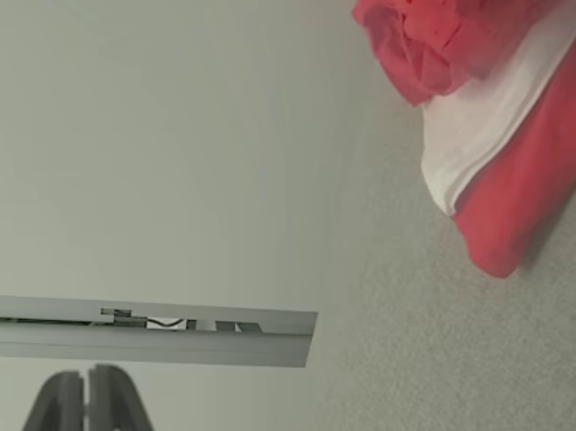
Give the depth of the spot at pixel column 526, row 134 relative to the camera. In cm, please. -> 24 cm
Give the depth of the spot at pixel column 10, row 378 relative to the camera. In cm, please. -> 72 cm
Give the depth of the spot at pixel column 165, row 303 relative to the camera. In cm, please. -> 74 cm
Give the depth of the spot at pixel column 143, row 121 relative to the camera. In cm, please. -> 66 cm
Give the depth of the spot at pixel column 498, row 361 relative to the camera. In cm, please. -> 26 cm
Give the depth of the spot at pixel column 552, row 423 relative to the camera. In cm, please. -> 23 cm
